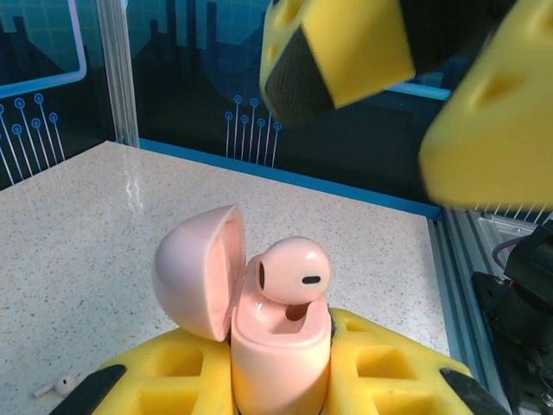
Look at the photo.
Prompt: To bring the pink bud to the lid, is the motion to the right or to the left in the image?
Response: Left.

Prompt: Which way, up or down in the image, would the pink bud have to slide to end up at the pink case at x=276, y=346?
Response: Down.

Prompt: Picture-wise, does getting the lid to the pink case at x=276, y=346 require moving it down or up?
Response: Down.

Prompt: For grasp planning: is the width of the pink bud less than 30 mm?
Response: Yep.

